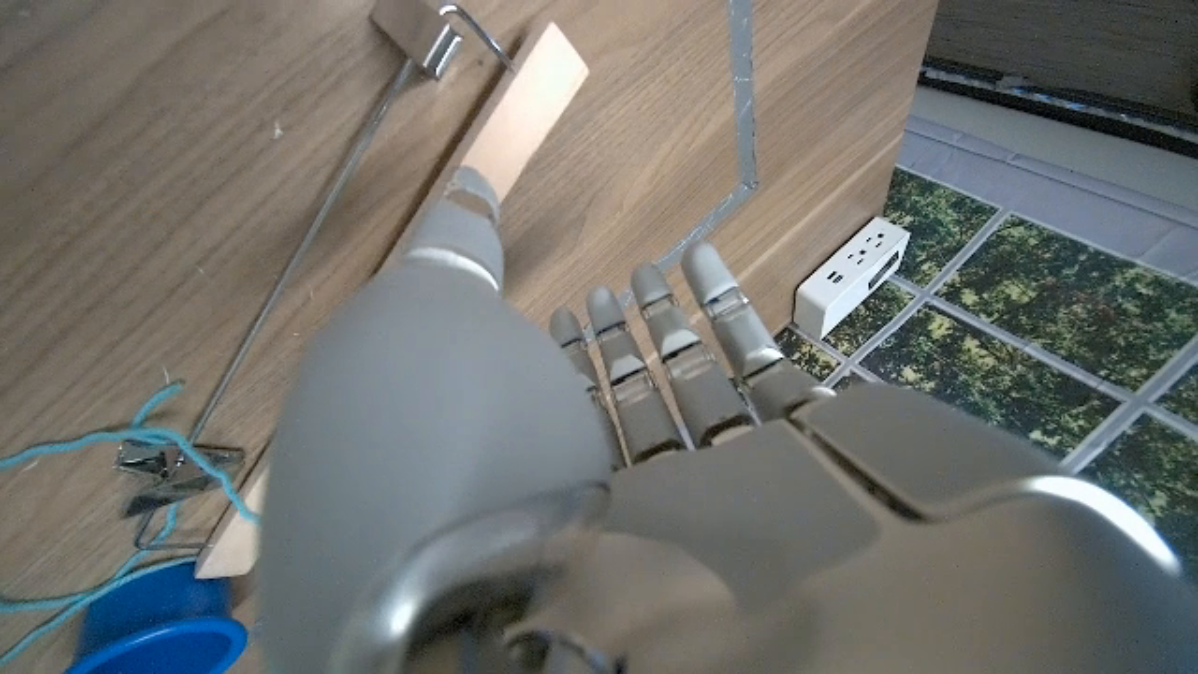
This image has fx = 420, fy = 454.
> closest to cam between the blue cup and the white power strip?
the blue cup
